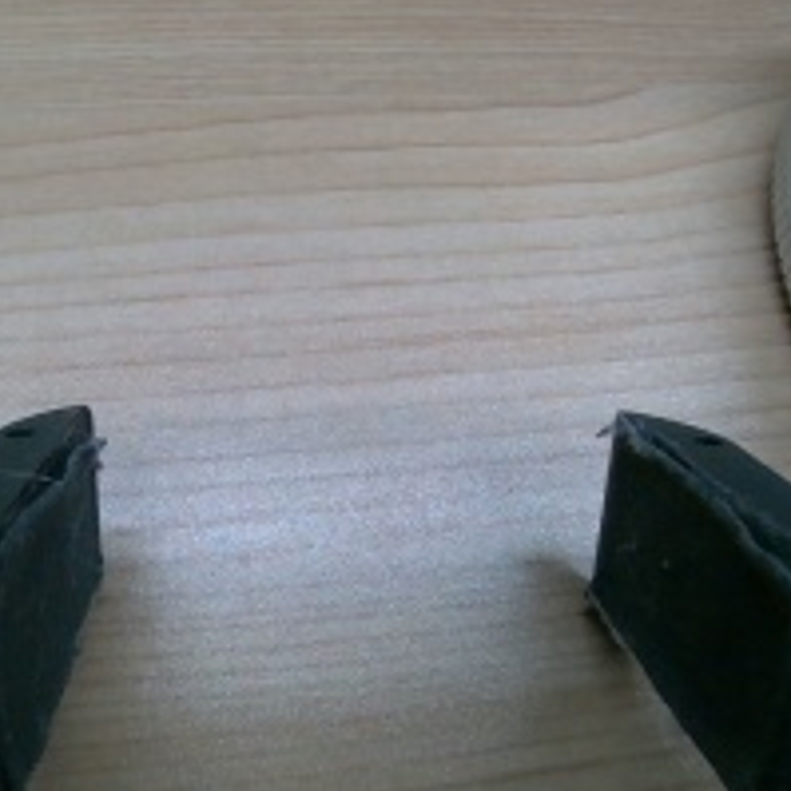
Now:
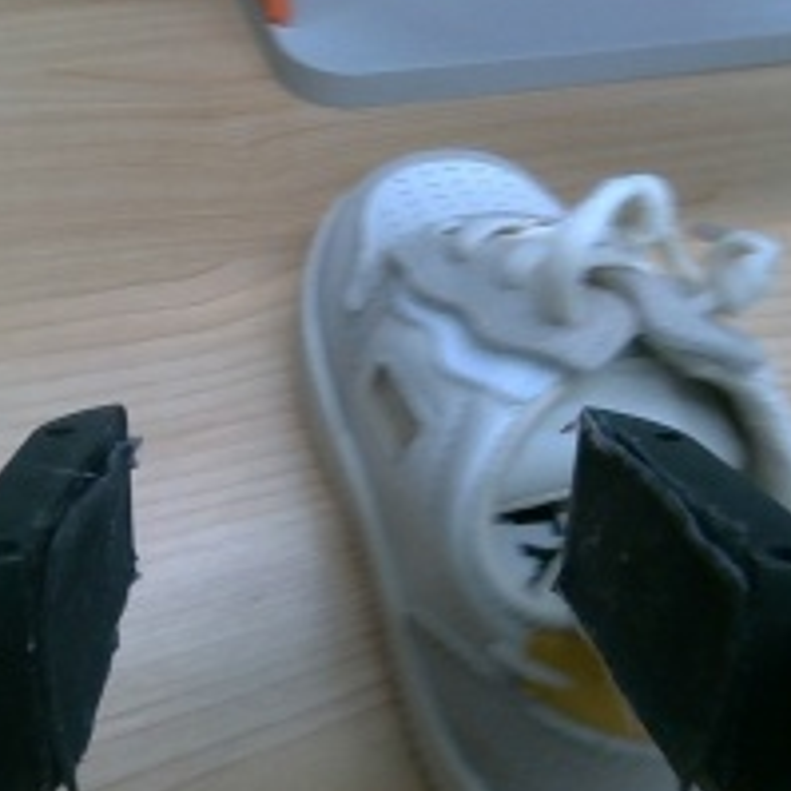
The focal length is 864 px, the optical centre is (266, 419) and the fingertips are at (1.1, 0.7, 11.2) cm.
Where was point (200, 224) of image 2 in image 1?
[603, 31]
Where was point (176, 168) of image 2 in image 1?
out of view
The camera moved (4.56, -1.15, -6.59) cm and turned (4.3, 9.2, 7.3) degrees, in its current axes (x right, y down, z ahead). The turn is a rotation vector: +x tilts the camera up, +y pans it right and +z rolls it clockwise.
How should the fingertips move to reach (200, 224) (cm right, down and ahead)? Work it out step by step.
In image 1: (603, 31)
Lens distortion: small
Without the rotation = (603, 31) rotated by (-4.3, -9.2, -7.3) degrees = (401, 93)
Disparity in x = 401 - 200 = 201 px
Pixels from centre = 401 - 266 = 135 px
Depth = (focal length * move right - pixels from centre * move ahead) / disparity = (864 * 4.56 - 135 * (-6.59)) / 201 = (3939.84 - (-889.65)) / 201 = 4829.49 / 201 = 24.0 cm
Right of the camera = (x - centre x) * depth / focal length = (200 - 266) * 24.0 / 864 = -1.8 cm
Down from the camera = (y - centre y) * depth / focal length = (224 - 419) * 24.0 / 864 = -5.4 cm
From the fingertips = (right, down, depth) - fingertips = (-1.8, -5.4, 24.0) - (1.1, 0.7, 11.2) = (-2.9, -6.1, 12.8) cm
Between the fingers? no
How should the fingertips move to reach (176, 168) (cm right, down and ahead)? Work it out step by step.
In image 1: out of view, so can't triangulate
Depth by eye ≈ 25.1 cm
Right of the camera = (x - centre x) * depth / focal length = (176 - 266) * 25.1 / 864 = -2.6 cm
Down from the camera = (y - centre y) * depth / focal length = (168 - 419) * 25.1 / 864 = -7.3 cm
From the fingertips = (right, down, depth) - fingertips = (-2.6, -7.3, 25.1) - (1.1, 0.7, 11.2) = (-3.7, -8.0, 13.9) cm
Between the fingers? no
